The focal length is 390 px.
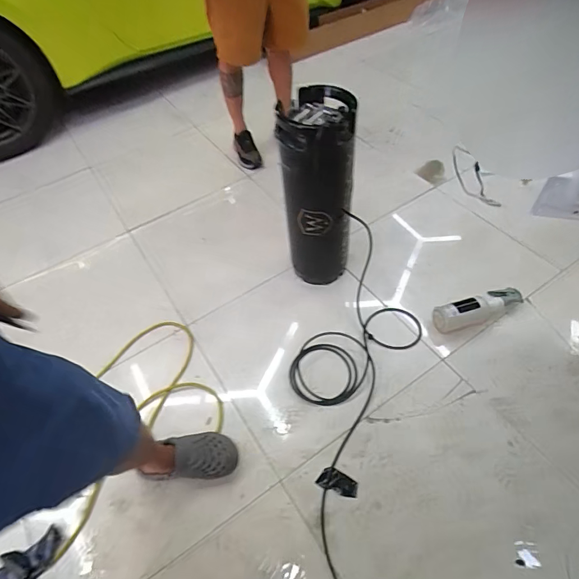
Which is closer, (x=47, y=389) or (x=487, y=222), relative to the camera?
(x=47, y=389)

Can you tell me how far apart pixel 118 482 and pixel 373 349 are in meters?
0.830

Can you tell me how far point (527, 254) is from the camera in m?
1.386

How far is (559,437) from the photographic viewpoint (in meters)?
1.078

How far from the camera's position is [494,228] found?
136.7 centimetres

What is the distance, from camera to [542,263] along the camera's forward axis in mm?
1361

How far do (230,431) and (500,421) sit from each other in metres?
0.764

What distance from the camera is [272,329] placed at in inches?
52.97

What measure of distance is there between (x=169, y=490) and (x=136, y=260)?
0.869m

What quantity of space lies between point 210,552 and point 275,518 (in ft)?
0.577

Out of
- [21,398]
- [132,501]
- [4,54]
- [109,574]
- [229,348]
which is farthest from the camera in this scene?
[4,54]

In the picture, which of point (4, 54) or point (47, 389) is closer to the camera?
point (47, 389)

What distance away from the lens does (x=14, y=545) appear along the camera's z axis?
0.985 m

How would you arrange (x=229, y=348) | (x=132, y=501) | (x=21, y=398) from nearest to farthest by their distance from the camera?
(x=21, y=398) → (x=132, y=501) → (x=229, y=348)

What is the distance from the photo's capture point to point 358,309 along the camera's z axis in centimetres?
138.4

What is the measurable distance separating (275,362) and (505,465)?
2.265 feet

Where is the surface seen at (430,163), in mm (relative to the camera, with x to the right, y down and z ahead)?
(634, -568, 1779)

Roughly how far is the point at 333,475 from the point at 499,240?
0.967 metres

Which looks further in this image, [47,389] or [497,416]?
[497,416]

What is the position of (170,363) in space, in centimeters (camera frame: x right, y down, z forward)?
(-39.2, 24.4, 130.2)

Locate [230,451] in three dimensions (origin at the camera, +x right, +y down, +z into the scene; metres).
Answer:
(-0.158, 0.438, 1.064)

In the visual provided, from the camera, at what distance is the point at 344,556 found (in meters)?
0.932

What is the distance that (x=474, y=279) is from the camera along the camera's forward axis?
140.3 centimetres
